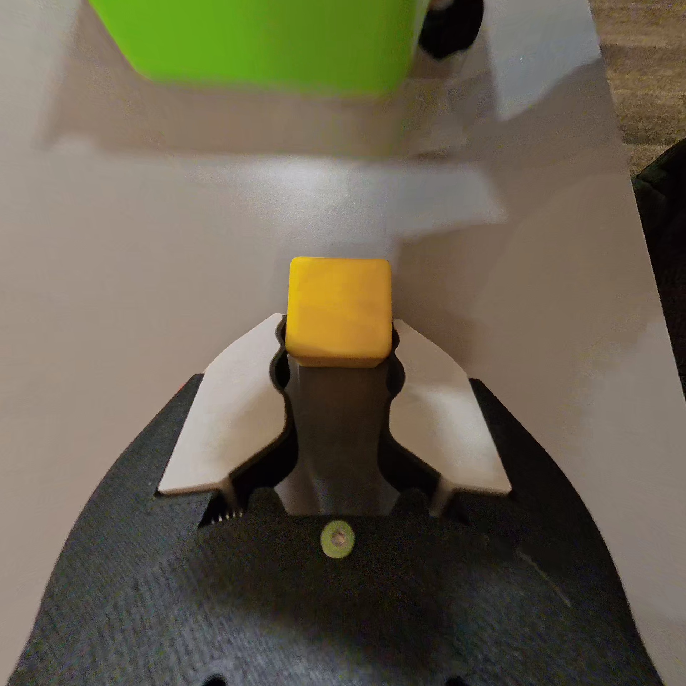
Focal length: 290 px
Distance of the green cube at pixel column 259, row 44 from the lens in inches?
6.6in
I'd like the distance from the camera to the yellow cube at pixel column 338, row 312. Answer in inches.
4.4in
Check which of the grey table at pixel column 111, row 259 and point column 455, row 383 is farther from the camera.
The grey table at pixel column 111, row 259
closest to cam between point column 263, row 326 and point column 479, row 333?
Point column 263, row 326
